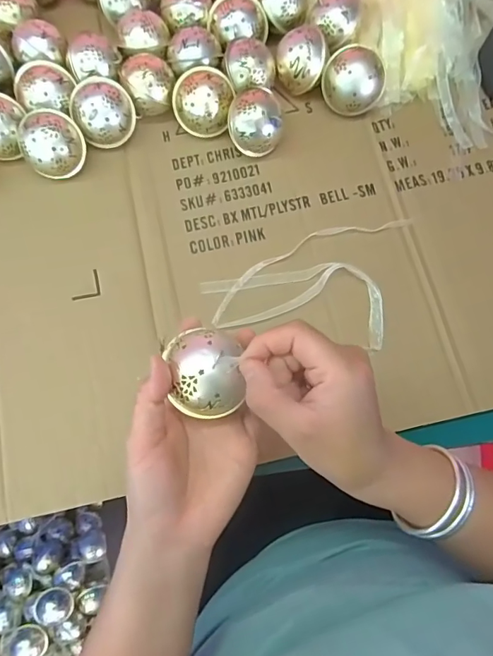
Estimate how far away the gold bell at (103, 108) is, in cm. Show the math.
Endpoints: (102, 76), (102, 149)
Real span ≈ 7.0 cm
Apparent span = 149 - 76 = 73 px
Focal length ≈ 470 px
Distance = focal length * real span / apparent span = 470 * 7.0 / 73 = 45.1 cm
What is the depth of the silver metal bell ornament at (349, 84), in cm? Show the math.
Endpoints: (353, 43), (353, 117)
Real span ≈ 7.4 cm
Apparent span = 117 - 43 = 74 px
Distance = focal length * real span / apparent span = 470 * 7.4 / 74 = 47.0 cm
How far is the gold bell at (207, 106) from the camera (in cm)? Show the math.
Endpoints: (203, 65), (203, 138)
Real span ≈ 7.2 cm
Apparent span = 138 - 65 = 73 px
Distance = focal length * real span / apparent span = 470 * 7.2 / 73 = 46.4 cm
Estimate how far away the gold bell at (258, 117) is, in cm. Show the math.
Endpoints: (255, 86), (255, 158)
Real span ≈ 6.8 cm
Apparent span = 158 - 86 = 72 px
Distance = focal length * real span / apparent span = 470 * 6.8 / 72 = 44.4 cm
